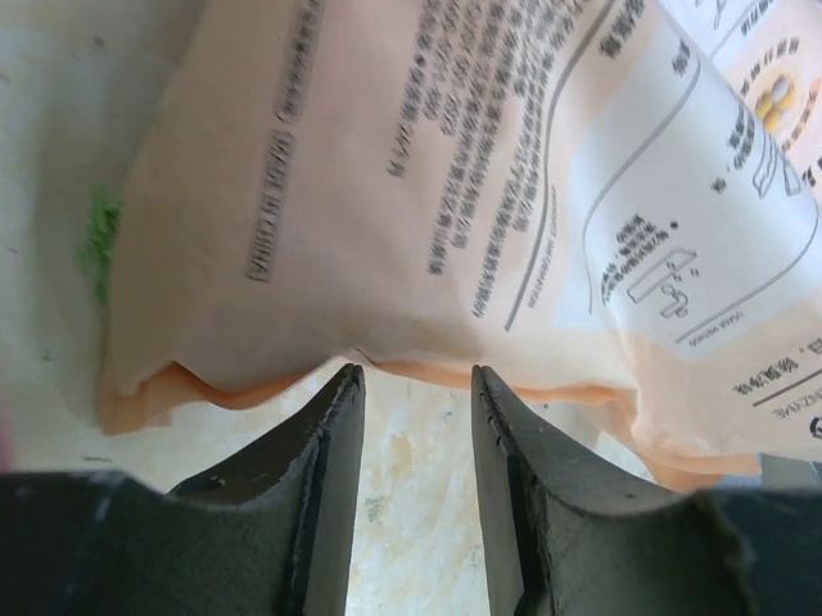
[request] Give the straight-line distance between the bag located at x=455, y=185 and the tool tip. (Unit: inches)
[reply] Around 2.1 in to the bag located at x=455, y=185.
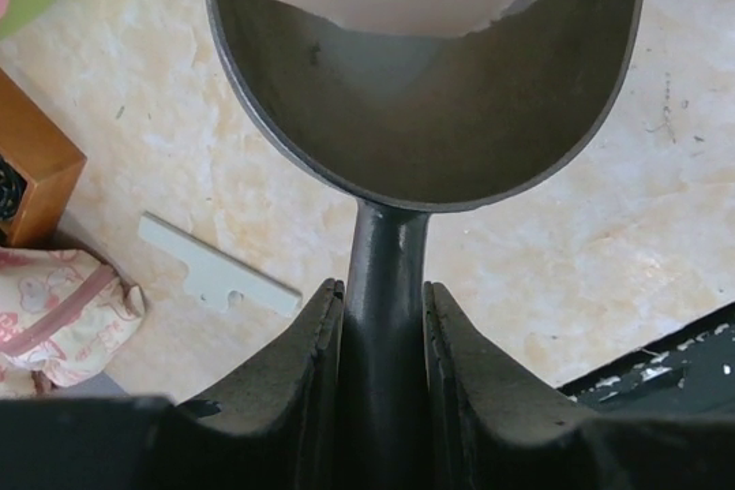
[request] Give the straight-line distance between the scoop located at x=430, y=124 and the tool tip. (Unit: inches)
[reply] Around 1.8 in to the scoop located at x=430, y=124.
